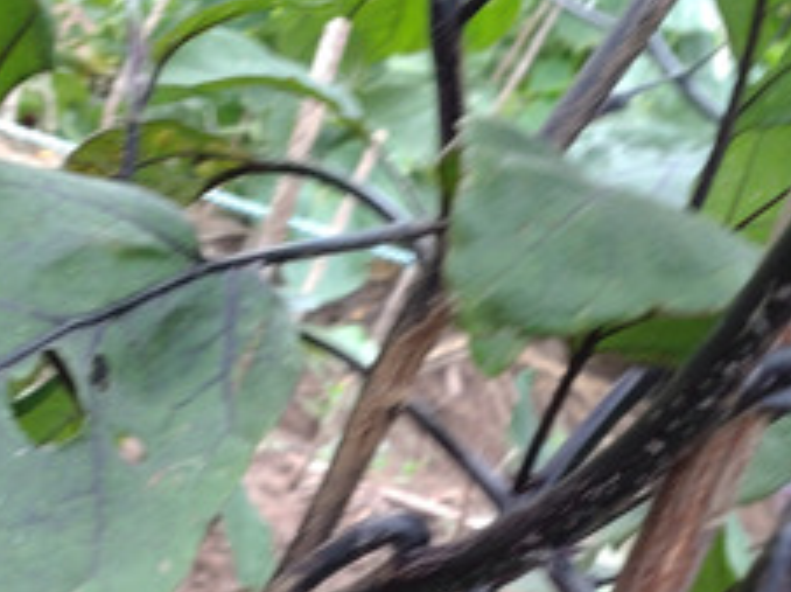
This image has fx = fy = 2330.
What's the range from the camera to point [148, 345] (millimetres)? 647 mm
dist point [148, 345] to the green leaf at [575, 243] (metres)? 0.179 m
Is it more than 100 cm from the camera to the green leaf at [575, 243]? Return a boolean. false
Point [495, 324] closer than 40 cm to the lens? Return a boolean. false
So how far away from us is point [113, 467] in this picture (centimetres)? 61.2 cm
